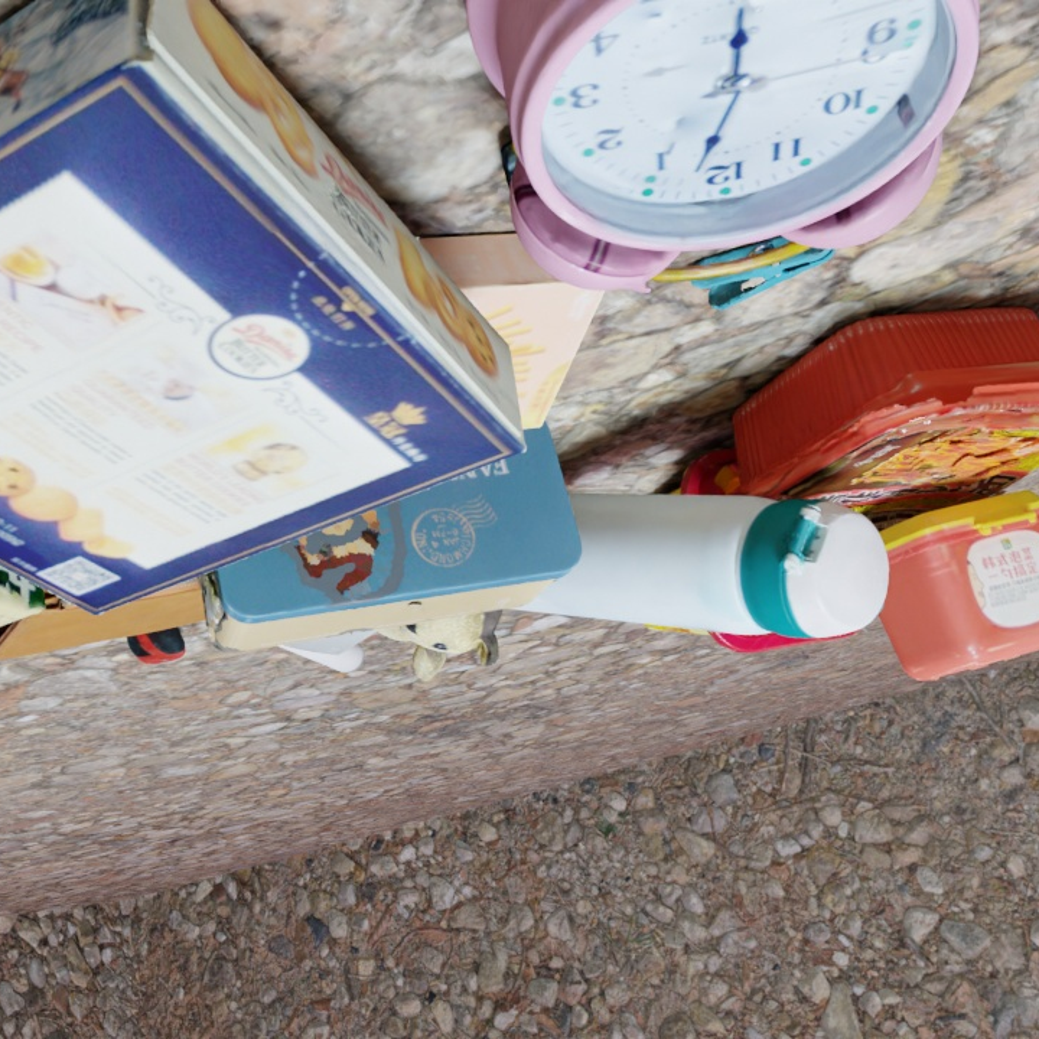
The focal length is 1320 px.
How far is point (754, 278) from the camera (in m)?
0.509
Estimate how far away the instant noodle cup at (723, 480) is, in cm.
79.3
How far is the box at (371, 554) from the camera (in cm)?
61.4
